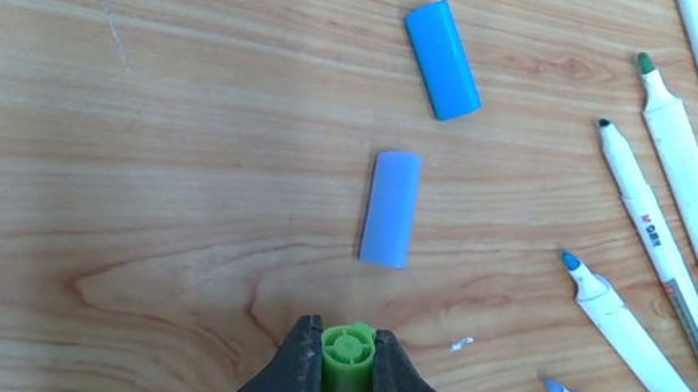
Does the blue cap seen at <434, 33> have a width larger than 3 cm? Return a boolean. False
